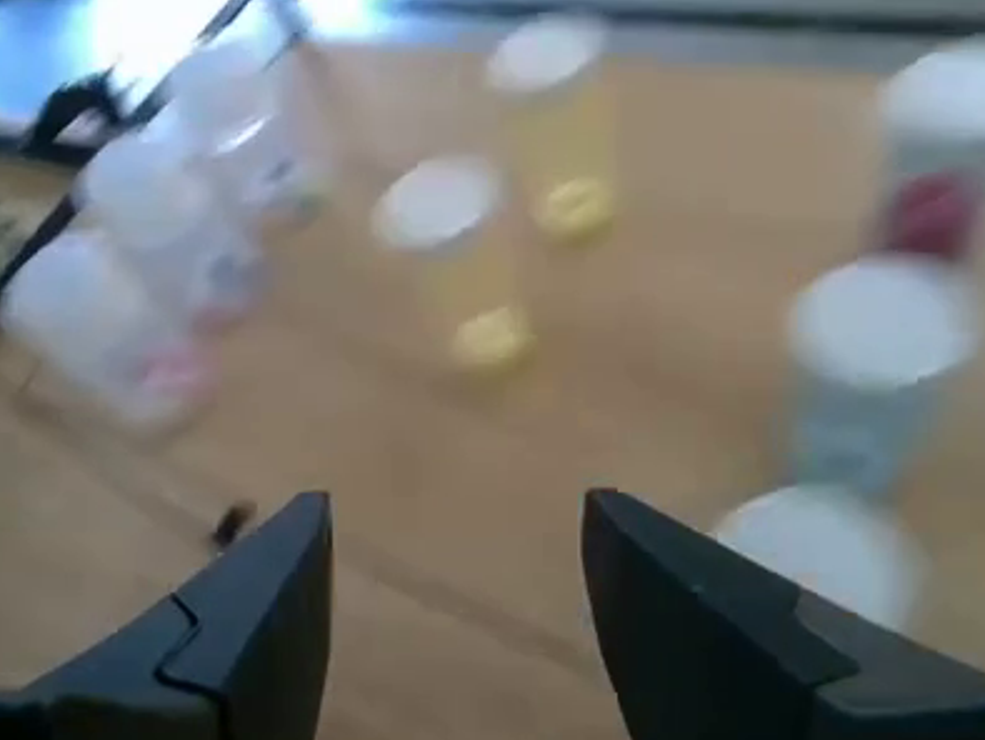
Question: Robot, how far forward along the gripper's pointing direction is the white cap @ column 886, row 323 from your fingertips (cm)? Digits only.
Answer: 3.9

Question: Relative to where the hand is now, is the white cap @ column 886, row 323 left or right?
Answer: right

